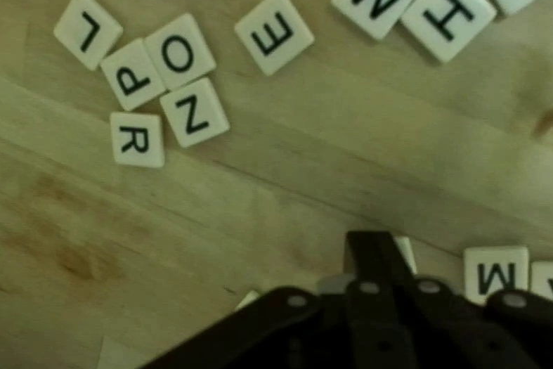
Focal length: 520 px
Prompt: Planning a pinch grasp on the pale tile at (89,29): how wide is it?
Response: 20 millimeters

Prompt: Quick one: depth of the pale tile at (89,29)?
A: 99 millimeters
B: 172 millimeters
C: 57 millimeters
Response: B

